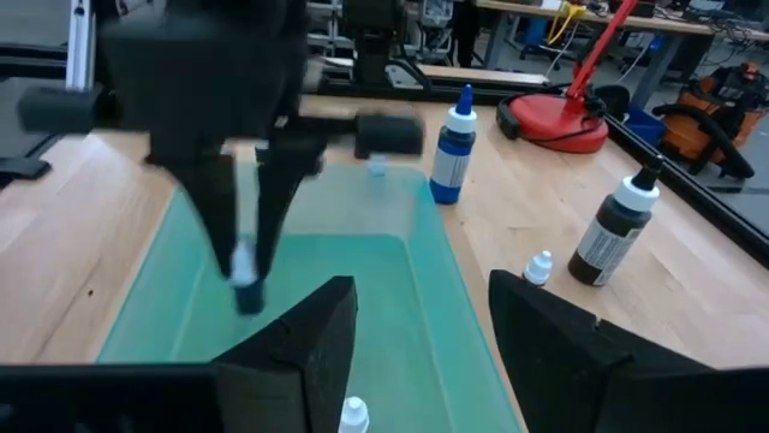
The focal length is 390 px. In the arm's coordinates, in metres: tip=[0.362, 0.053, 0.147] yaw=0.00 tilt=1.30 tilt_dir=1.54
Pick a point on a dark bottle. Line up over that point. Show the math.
Dark bottle: at (613, 229)
Going straight down, the gripper lands: below the picture
Error right in the picture: about 0.169 m
Error up in the picture: about 0.154 m
Picture right, in the arm's axes = (cos(yaw), sin(yaw)) = (cos(0.00), sin(0.00)) = (1.000, 0.000)
Picture up, in the arm's axes = (-sin(yaw), cos(yaw)) = (0.000, 1.000)
Move = error right * picture right + error up * picture up = 0.169 * (1.000, 0.000) + 0.154 * (0.000, 1.000) = (0.169, 0.154) m
Target = tip + move = (0.362, 0.053) + (0.169, 0.154) = (0.531, 0.207) m
Length of the move = sqrt(0.169^2 + 0.154^2) = 0.229 m
Lined up already (within 0.02 m)? 0.229 >= 0.02, so no
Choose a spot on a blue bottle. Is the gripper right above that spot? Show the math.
Blue bottle: at (453, 152)
Going straight down, the gripper lands: below the picture
Error right in the picture: about 0.058 m
Error up in the picture: about 0.250 m
Picture right, in the arm's axes = (cos(yaw), sin(yaw)) = (cos(0.00), sin(0.00)) = (1.000, 0.000)
Picture up, in the arm's axes = (-sin(yaw), cos(yaw)) = (0.000, 1.000)
Move = error right * picture right + error up * picture up = 0.058 * (1.000, 0.000) + 0.250 * (0.000, 1.000) = (0.058, 0.250) m
Target = tip + move = (0.362, 0.053) + (0.058, 0.250) = (0.420, 0.303) m
Length of the move = sqrt(0.058^2 + 0.250^2) = 0.257 m
Lined up (within 0.02 m)? 0.257 >= 0.02, so no
